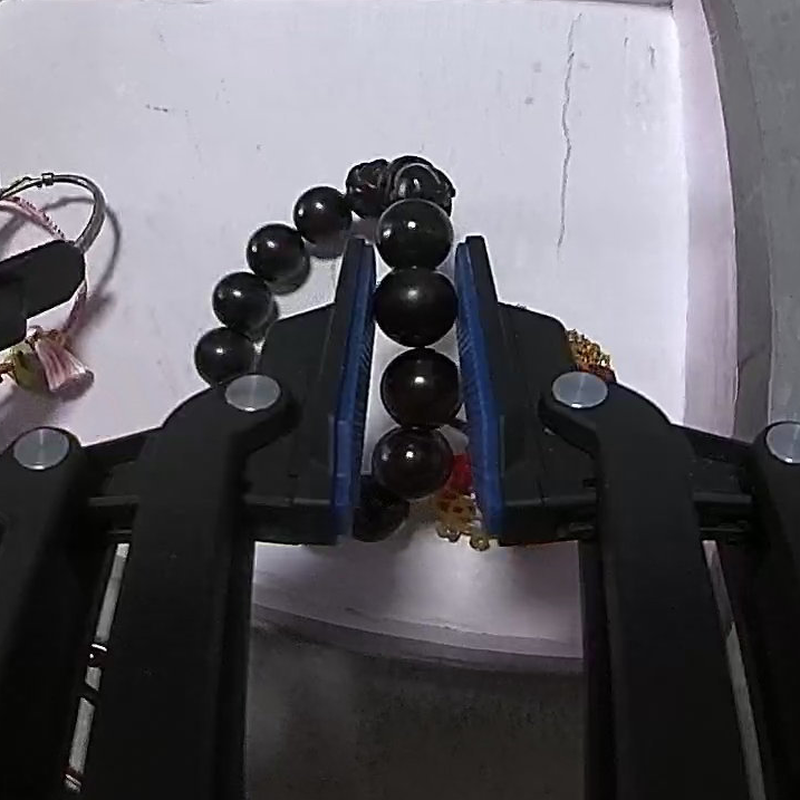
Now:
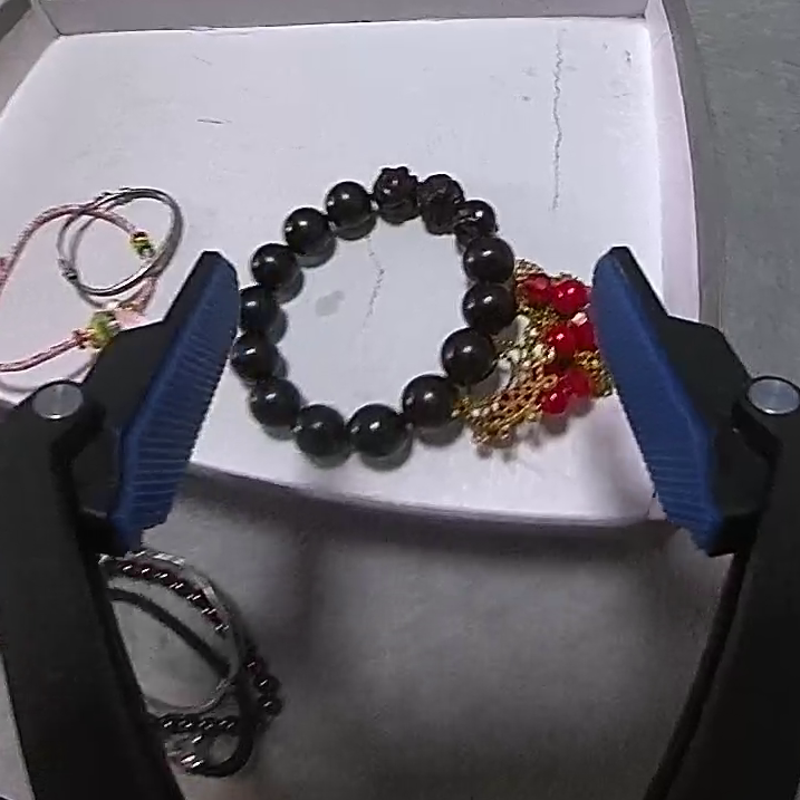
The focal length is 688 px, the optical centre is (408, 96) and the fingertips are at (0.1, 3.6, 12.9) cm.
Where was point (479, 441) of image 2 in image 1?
[461, 534]
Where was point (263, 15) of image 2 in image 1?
out of view
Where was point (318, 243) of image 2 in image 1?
[290, 268]
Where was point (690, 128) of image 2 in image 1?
[730, 148]
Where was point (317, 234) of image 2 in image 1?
[288, 257]
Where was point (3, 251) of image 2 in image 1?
out of view
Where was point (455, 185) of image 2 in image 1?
[436, 177]
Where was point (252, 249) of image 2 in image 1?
[214, 281]
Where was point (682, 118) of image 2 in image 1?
[720, 135]
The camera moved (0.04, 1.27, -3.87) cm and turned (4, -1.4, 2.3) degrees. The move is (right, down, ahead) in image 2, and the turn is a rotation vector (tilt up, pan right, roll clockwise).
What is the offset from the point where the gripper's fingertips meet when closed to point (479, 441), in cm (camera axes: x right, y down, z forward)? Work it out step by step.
Match in image 1: (461, 534)
Lens distortion: too large to triangulate
Depth by eye ≈ 15.0 cm
Right of the camera ≈ 1.7 cm
Down from the camera ≈ 8.3 cm
From the fingertips = (right, down, depth) - fingertips = (1.7, 8.3, 15.0) - (0.1, 3.6, 12.9) = (1.6, 4.7, 2.1) cm
Between the fingers? no
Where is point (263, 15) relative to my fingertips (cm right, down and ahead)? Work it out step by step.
Match in image 1: out of view, so can't triangulate
Depth by eye ≈ 28.4 cm
Right of the camera = (x - centre x) × depth / focal length = (263 - 408) × 28.4 / 688 = -6.0 cm
Down from the camera = (y - centre y) × depth / focal length = (15 - 96) × 28.4 / 688 = -3.3 cm
From the fingertips = (right, down, depth) - fingertips = (-6.0, -3.3, 28.4) - (0.1, 3.6, 12.9) = (-6.1, -6.9, 15.5) cm
Between the fingers? no
